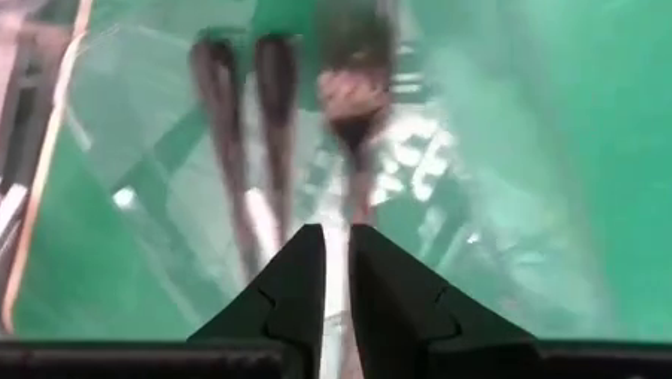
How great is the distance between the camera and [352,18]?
0.19 meters

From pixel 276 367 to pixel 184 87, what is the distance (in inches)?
6.99

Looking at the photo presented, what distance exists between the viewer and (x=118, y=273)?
22.9 cm

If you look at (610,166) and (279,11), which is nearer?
(279,11)

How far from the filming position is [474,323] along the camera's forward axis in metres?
0.07

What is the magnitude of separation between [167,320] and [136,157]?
0.09 metres

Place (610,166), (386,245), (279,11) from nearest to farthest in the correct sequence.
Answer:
1. (386,245)
2. (279,11)
3. (610,166)

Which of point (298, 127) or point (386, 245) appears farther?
point (298, 127)

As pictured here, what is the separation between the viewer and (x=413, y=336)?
2.74 inches

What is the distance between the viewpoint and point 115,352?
1.38 inches

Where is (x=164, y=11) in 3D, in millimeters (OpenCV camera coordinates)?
(-68, -71, 183)

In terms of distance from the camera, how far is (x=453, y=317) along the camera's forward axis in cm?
6.8

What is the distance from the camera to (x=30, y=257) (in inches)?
8.75

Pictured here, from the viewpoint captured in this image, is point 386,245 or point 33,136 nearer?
point 386,245

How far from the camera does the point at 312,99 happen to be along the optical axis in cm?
20.0

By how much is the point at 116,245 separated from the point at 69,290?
0.126 feet

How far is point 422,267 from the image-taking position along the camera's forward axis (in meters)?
0.09

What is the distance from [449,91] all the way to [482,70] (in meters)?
0.01

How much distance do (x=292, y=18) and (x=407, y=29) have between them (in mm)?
46

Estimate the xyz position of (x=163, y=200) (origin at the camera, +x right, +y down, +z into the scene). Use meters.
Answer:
(-0.079, 0.005, 0.215)

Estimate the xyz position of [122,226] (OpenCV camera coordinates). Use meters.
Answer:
(-0.100, 0.017, 0.218)

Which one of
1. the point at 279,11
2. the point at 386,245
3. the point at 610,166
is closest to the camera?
the point at 386,245
